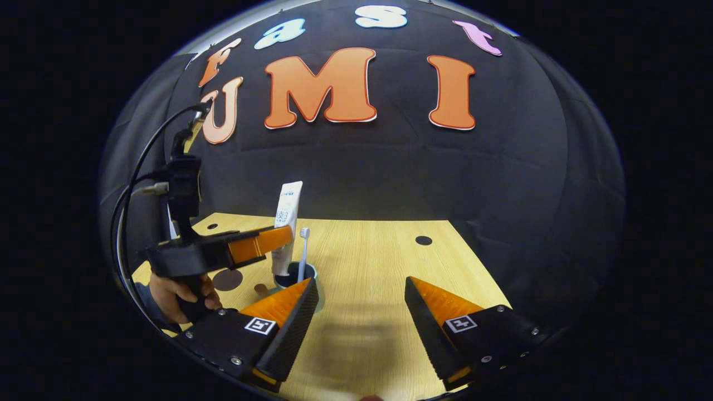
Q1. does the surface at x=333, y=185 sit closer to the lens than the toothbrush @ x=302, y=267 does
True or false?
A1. False.

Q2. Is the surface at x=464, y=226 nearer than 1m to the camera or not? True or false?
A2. True.

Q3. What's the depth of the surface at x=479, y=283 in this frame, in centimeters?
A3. 29.4cm.

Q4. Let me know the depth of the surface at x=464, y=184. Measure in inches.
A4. 19.9in.

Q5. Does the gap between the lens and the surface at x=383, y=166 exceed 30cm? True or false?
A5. True.

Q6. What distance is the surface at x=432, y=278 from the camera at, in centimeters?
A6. 33.3cm.

